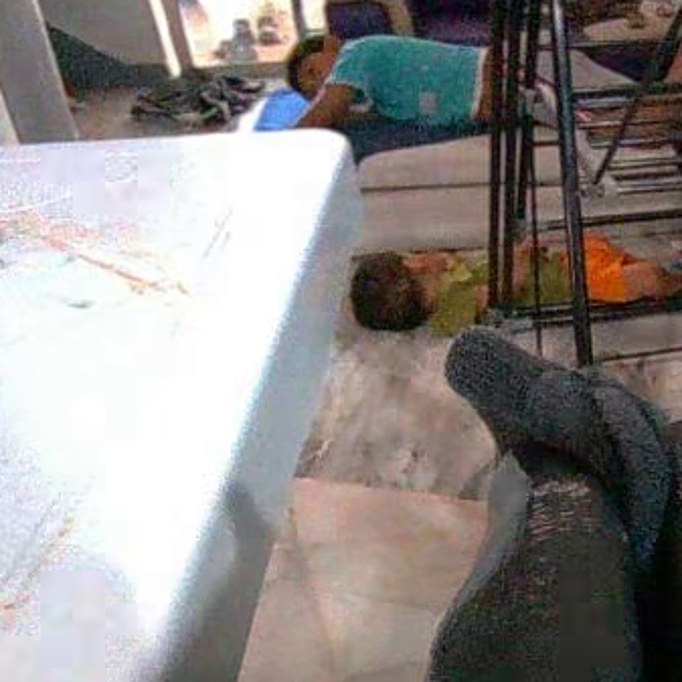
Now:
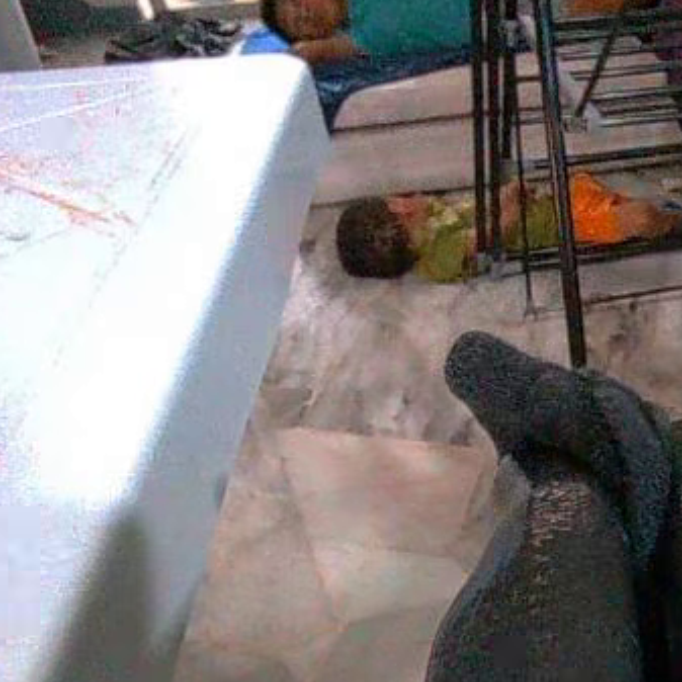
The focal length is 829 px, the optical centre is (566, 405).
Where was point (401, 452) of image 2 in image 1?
[409, 504]
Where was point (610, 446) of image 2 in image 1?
on the gripper
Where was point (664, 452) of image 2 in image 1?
on the gripper
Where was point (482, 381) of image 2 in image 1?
on the gripper
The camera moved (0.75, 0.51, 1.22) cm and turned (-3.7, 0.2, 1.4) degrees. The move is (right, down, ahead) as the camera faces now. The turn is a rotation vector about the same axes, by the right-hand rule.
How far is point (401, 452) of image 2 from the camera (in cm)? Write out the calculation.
In image 1: (409, 504)
Lens distortion: small
Corrected for the turn = (409, 504) rotated by (3.7, -0.2, -1.4) degrees = (409, 454)
Parallax in x = 409 − 401 = 8 px, too small to triangulate
Depth ≈ 113.1 cm
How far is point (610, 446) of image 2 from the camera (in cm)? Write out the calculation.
In image 1: it moves with the camera, so can't triangulate
Depth ≈ 7.6 cm
